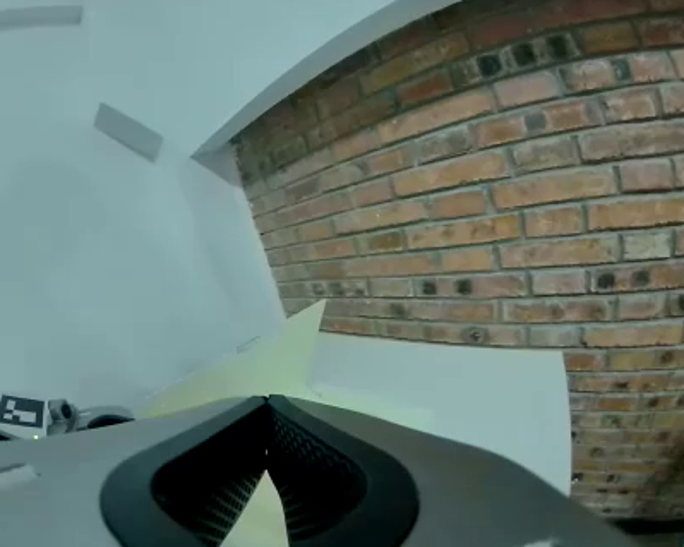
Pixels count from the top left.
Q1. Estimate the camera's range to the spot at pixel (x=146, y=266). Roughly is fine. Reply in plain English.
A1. The estimated depth of the spot at pixel (x=146, y=266) from the camera is 63 cm.

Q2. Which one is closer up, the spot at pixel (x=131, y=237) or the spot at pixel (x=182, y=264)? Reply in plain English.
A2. Checking the spot at pixel (x=131, y=237) against the spot at pixel (x=182, y=264), the one with less depth is the spot at pixel (x=131, y=237).

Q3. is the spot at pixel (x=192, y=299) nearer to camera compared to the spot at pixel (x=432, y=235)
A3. no

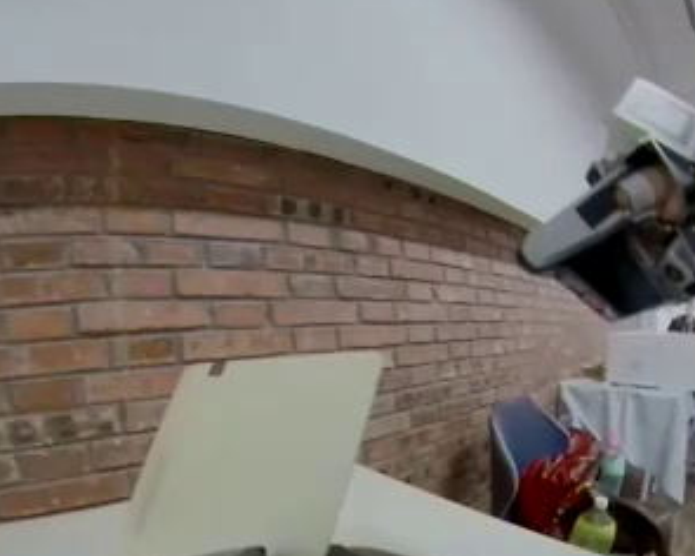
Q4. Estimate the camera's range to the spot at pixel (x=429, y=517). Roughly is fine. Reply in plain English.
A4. The estimated depth of the spot at pixel (x=429, y=517) from the camera is 45 cm.

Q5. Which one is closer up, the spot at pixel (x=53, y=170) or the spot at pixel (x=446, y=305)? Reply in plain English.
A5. Checking the spot at pixel (x=53, y=170) against the spot at pixel (x=446, y=305), the one with less depth is the spot at pixel (x=53, y=170).

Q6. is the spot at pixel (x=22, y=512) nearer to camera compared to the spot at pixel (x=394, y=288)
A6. yes

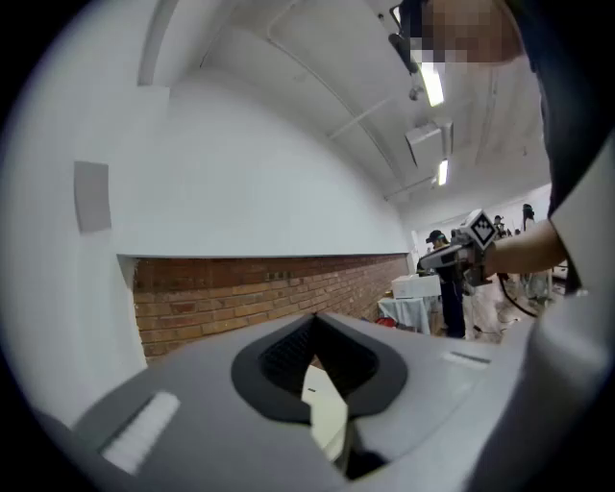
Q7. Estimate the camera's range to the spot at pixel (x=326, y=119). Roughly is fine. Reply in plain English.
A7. The estimated depth of the spot at pixel (x=326, y=119) from the camera is 152 cm.

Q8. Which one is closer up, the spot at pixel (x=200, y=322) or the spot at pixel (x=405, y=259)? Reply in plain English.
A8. Checking the spot at pixel (x=200, y=322) against the spot at pixel (x=405, y=259), the one with less depth is the spot at pixel (x=200, y=322).

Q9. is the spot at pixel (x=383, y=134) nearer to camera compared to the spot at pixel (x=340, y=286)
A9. no

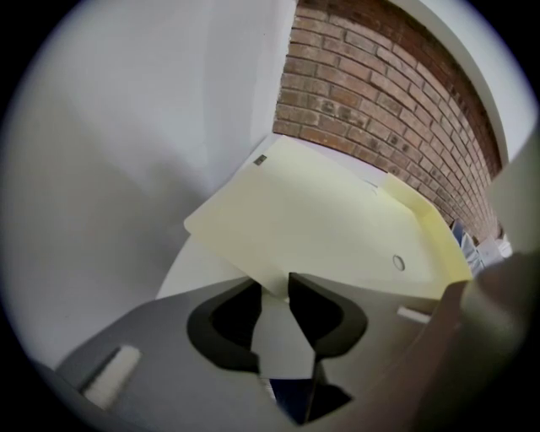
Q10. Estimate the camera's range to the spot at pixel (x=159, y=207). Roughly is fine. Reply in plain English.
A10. The estimated depth of the spot at pixel (x=159, y=207) from the camera is 23 cm.

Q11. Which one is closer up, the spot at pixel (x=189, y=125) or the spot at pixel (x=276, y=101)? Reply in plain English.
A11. Checking the spot at pixel (x=189, y=125) against the spot at pixel (x=276, y=101), the one with less depth is the spot at pixel (x=189, y=125).

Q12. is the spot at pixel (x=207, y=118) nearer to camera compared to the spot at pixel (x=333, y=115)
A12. yes

